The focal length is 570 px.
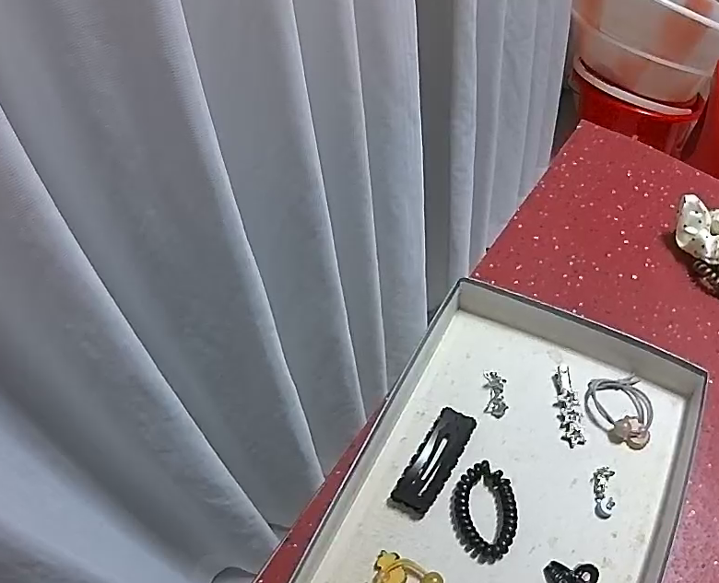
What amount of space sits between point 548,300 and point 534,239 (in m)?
0.076

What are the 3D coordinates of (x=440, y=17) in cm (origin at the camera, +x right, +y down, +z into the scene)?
(9.4, -35.0, 65.3)

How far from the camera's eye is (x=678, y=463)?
1.137 ft

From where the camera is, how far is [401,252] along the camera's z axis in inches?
29.57

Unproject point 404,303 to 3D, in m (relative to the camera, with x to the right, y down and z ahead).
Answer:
(0.063, 0.017, 0.808)

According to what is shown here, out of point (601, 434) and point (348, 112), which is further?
point (348, 112)

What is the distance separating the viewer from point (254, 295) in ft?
1.608

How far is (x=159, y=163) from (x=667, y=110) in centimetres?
118.5

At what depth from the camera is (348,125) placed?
52.7 centimetres

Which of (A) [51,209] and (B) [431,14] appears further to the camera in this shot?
(B) [431,14]

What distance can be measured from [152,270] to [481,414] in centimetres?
27.4

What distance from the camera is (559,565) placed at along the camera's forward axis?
0.310 metres

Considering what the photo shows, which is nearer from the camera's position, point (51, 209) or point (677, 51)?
point (51, 209)

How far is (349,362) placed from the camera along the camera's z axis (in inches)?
26.95

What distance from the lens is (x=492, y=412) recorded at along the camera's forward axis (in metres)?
0.392

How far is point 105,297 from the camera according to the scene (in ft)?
1.220

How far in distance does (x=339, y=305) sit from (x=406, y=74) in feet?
0.856

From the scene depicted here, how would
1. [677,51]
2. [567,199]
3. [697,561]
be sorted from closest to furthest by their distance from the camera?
[697,561]
[567,199]
[677,51]

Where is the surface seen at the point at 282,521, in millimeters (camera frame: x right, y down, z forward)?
(-116, 336, 786)

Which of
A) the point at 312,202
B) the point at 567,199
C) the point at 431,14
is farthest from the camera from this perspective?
the point at 431,14

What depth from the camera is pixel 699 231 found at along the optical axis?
0.462 metres

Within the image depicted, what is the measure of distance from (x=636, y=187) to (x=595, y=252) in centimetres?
13.4

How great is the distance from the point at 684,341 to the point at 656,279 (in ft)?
0.231
